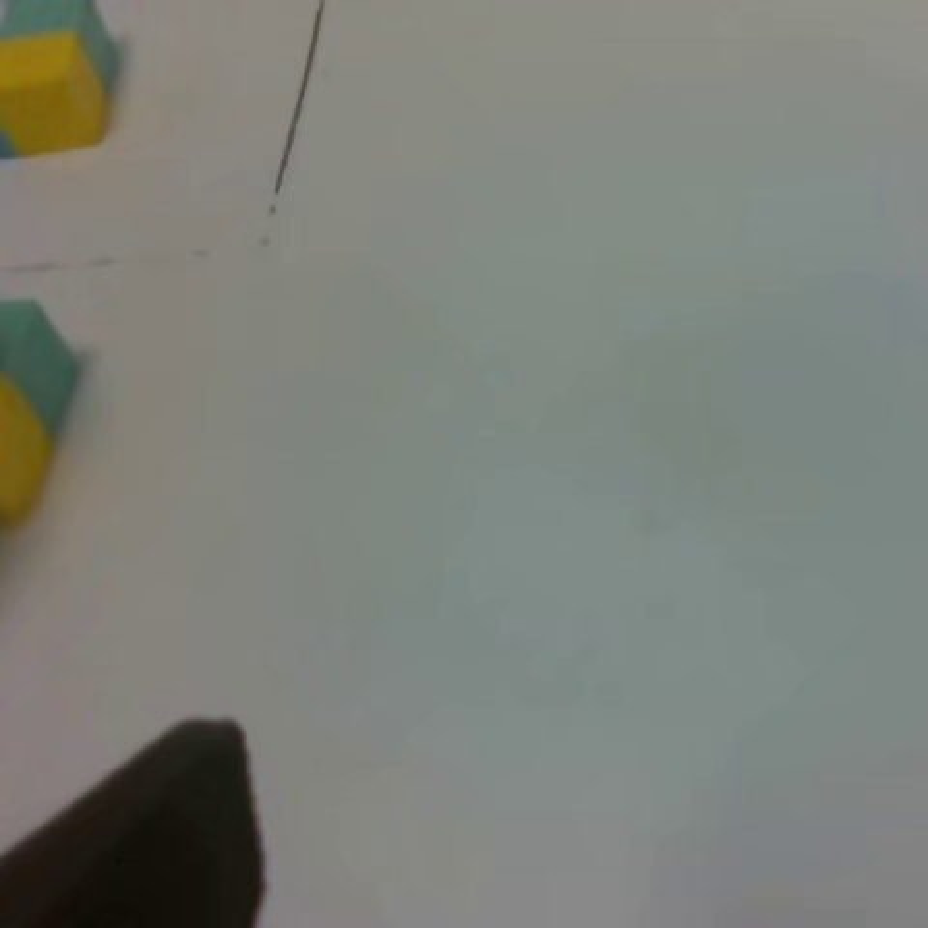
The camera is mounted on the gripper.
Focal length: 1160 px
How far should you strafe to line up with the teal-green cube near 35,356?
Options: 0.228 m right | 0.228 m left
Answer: 0.228 m left
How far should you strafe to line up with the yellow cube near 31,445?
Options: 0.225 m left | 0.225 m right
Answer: 0.225 m left
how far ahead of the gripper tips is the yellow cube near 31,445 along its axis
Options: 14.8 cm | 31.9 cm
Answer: 31.9 cm
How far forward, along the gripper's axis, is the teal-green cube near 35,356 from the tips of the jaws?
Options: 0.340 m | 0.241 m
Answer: 0.340 m
